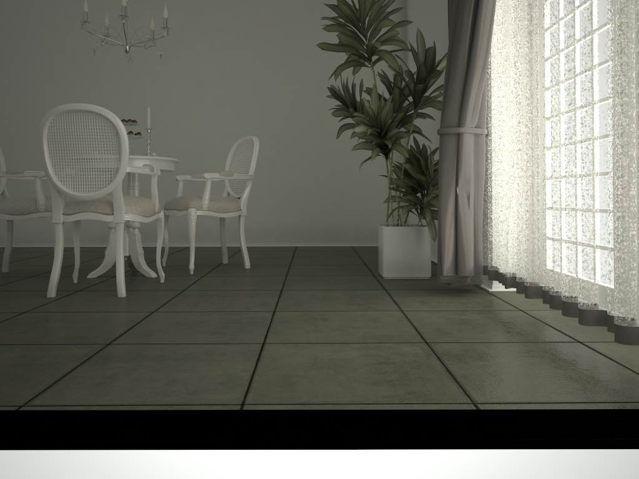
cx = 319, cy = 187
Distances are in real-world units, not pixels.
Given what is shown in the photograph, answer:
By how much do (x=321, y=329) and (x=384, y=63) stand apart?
4529 millimetres

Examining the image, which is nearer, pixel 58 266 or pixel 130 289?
pixel 58 266

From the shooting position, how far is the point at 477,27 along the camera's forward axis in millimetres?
2766

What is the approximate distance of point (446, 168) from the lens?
3.10 meters

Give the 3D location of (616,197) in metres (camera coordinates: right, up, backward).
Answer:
(0.93, -0.03, -1.72)

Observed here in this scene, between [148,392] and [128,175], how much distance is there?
106 inches

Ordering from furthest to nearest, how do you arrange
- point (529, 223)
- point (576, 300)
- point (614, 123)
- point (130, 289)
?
point (130, 289) > point (529, 223) > point (576, 300) > point (614, 123)

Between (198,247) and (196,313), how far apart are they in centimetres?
351

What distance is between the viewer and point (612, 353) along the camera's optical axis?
1943 millimetres

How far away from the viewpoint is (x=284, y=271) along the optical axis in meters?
4.10

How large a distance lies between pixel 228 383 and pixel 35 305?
1671 millimetres

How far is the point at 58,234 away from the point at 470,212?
2.31 metres

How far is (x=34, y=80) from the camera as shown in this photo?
6250mm

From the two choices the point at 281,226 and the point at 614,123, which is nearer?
the point at 614,123

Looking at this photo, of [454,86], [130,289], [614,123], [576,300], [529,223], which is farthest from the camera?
[130,289]

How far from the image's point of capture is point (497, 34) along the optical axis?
2.94 meters

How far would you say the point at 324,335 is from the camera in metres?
2.19

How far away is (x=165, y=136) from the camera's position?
6256mm

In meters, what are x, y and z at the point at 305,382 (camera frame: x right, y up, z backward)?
(-0.04, -0.58, -1.64)

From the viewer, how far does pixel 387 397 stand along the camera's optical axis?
4.98ft

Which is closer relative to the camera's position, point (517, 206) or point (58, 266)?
point (517, 206)

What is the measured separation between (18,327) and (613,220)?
2375 millimetres

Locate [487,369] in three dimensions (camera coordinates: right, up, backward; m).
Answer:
(0.54, -0.58, -1.76)
